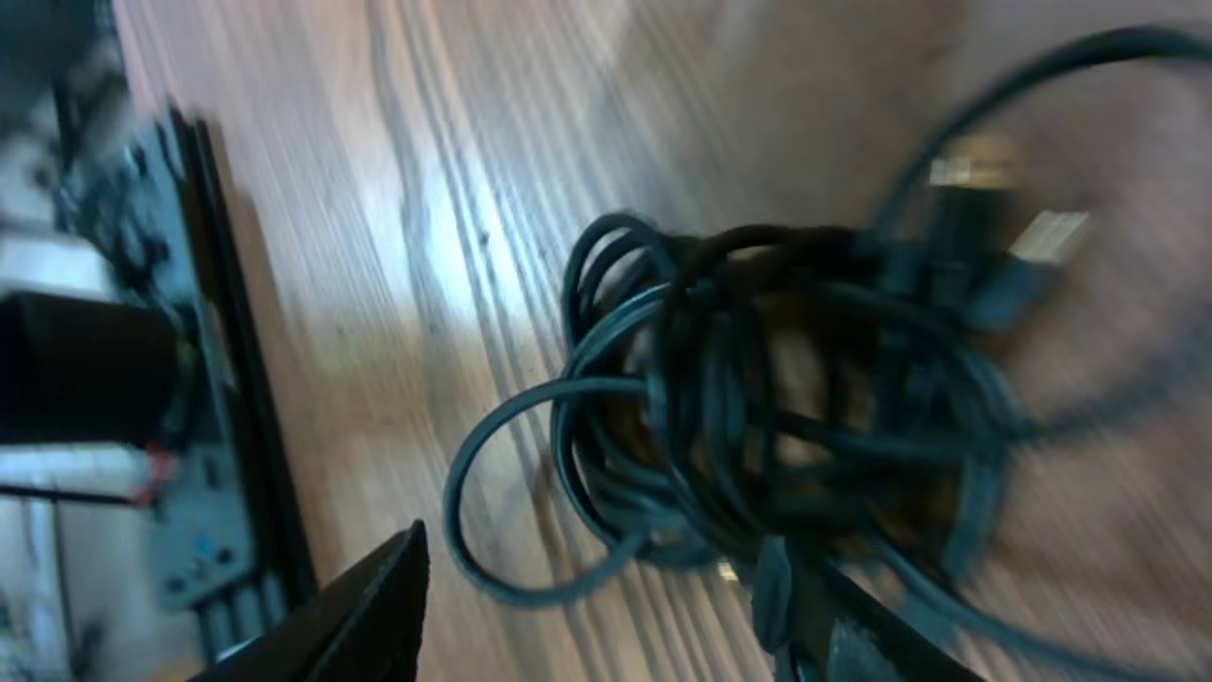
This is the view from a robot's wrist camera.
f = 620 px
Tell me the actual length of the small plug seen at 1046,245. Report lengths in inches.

1.5

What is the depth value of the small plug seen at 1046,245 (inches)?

6.1

